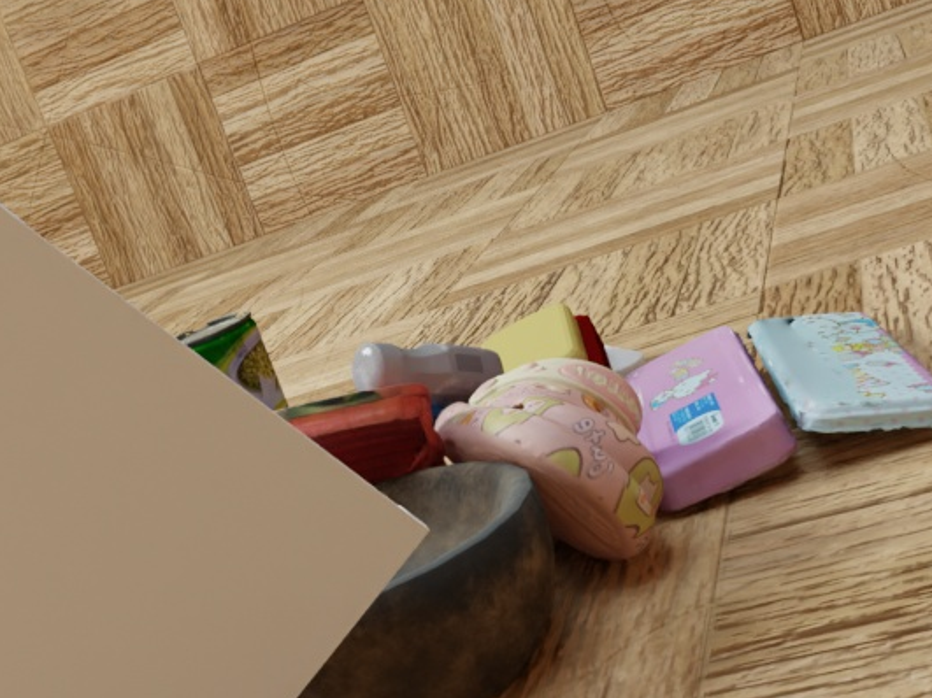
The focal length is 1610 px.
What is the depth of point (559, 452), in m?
0.742
